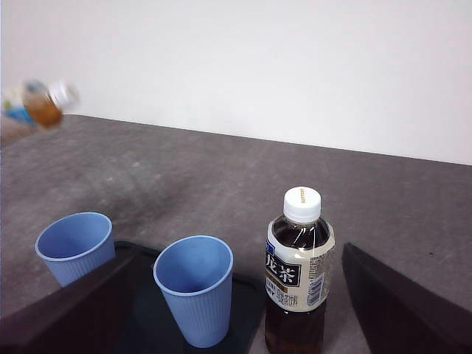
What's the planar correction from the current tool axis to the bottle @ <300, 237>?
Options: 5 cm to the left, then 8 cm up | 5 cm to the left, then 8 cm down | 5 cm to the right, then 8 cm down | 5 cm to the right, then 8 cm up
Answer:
5 cm to the right, then 8 cm down
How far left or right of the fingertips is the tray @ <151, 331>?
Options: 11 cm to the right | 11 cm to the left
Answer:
11 cm to the left
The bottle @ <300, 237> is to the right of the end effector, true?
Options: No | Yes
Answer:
Yes
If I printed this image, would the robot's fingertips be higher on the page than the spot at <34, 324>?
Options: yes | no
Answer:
yes
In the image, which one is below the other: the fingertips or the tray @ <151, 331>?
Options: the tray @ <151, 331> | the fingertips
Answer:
the tray @ <151, 331>
